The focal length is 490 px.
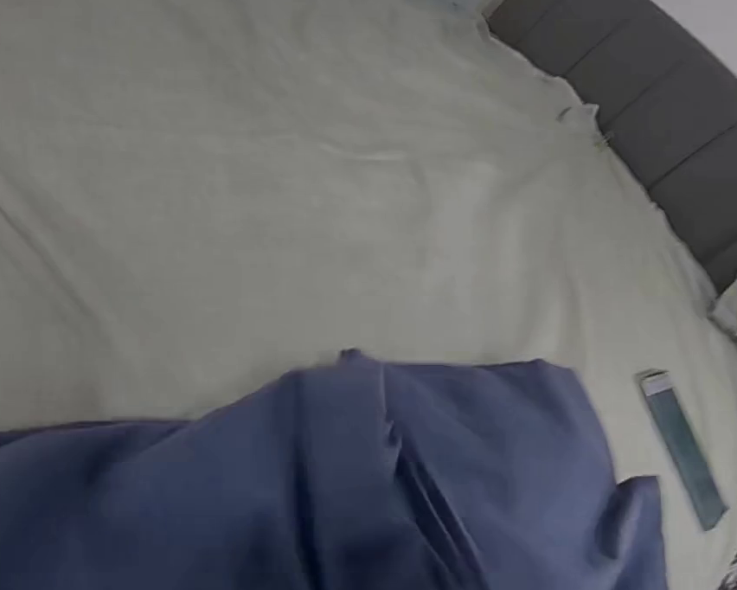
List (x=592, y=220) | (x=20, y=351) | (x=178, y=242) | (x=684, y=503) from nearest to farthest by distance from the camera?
1. (x=20, y=351)
2. (x=178, y=242)
3. (x=684, y=503)
4. (x=592, y=220)

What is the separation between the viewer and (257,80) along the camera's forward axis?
332 millimetres

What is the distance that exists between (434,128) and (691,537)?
0.431m

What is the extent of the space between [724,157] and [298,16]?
0.631 meters

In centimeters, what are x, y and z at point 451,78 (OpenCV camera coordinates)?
(8.9, -26.4, 56.2)

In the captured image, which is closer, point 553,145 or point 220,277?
point 220,277

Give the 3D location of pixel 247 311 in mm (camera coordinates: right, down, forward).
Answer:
(-53, 6, 216)

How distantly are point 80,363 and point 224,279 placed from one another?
7.6 cm

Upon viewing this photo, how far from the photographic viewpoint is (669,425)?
392 millimetres

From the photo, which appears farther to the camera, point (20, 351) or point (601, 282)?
point (601, 282)

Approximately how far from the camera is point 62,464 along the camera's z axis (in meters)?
0.129

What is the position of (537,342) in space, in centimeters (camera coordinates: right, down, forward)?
(11.9, 3.1, 33.3)

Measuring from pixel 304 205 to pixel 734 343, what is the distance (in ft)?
2.045

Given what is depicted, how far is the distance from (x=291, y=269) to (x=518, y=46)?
0.954 m

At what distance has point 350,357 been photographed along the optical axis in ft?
0.727

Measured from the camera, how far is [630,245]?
57.3 centimetres

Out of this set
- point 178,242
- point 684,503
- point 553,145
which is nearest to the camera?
point 178,242

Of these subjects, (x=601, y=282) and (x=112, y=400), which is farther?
(x=601, y=282)

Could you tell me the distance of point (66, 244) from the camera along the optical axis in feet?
0.606

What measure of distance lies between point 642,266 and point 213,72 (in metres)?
0.519

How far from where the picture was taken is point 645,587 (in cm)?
18.3

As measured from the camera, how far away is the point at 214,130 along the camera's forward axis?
10.81 inches

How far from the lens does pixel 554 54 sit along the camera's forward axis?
0.888 metres
